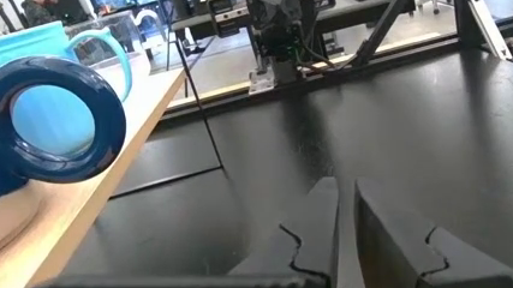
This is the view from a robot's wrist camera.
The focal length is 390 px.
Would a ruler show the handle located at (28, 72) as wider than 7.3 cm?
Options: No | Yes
No

